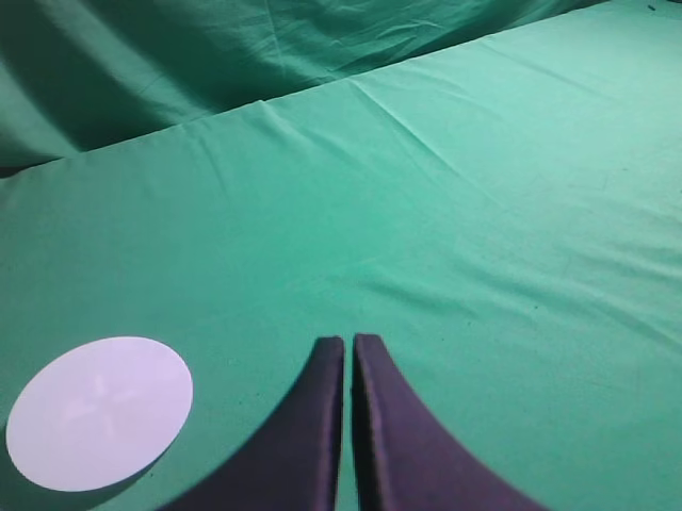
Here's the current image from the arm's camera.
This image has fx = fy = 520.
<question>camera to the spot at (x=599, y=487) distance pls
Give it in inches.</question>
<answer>11.7 inches</answer>
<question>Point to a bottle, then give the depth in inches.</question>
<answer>can't see any bottle</answer>
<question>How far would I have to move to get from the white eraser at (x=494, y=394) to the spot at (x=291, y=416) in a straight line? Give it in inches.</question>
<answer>no white eraser in this image</answer>
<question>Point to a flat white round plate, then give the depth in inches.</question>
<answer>(x=100, y=412), 14.3 inches</answer>
